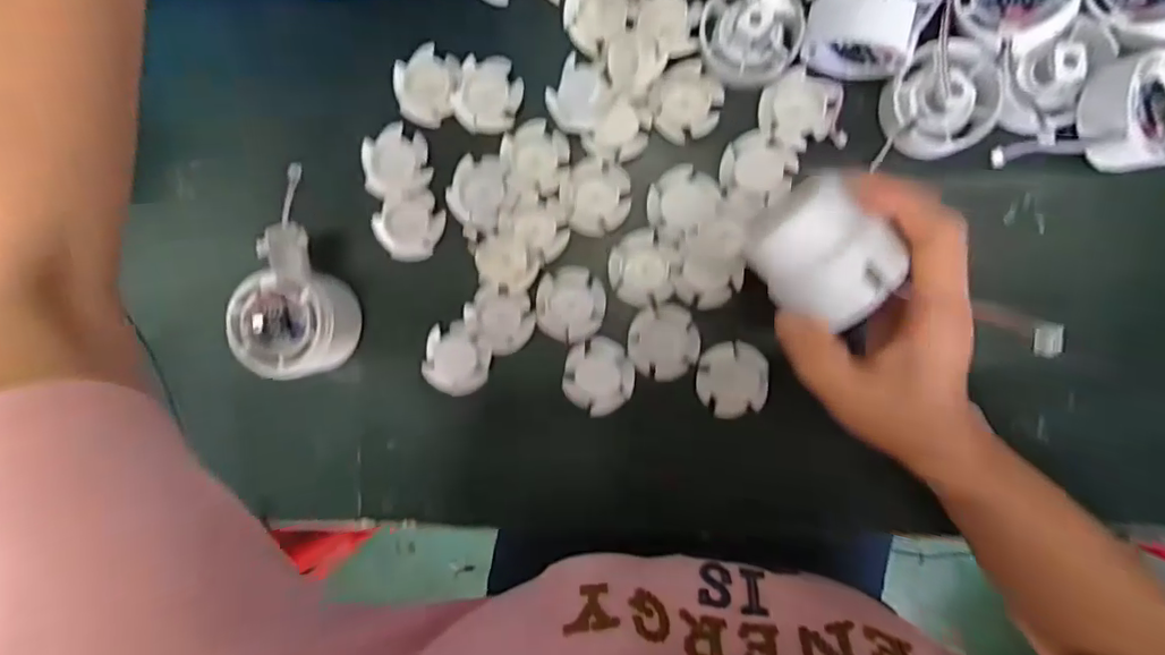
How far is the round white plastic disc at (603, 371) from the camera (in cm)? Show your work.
Edge pixels: (598, 335), (598, 416)
Physical size ≈ 4.7 cm
Apparent size = 416 - 335 = 81 px
Focal length ≈ 630 px
Distance from the camera = focal length * physical size / apparent size = 630 * 4.7 / 81 = 36.6 cm
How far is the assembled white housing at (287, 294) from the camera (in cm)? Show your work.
Edge pixels: (287, 170), (359, 341)
Physical size ≈ 10.8 cm
Apparent size = sqrt((359 - 287)^2 + (341 - 170)^2) = 186 px
Distance from the camera = focal length * physical size / apparent size = 630 * 10.8 / 186 = 36.6 cm
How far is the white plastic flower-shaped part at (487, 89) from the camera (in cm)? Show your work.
Edge pixels: (490, 56), (490, 134)
Physical size ≈ 4.6 cm
Apparent size = 134 - 56 = 78 px
Distance from the camera = focal length * physical size / apparent size = 630 * 4.6 / 78 = 37.2 cm
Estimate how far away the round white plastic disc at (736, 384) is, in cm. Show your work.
Edge pixels: (731, 341), (731, 419)
Physical size ≈ 4.5 cm
Apparent size = 419 - 341 = 78 px
Distance from the camera = focal length * physical size / apparent size = 630 * 4.5 / 78 = 36.3 cm
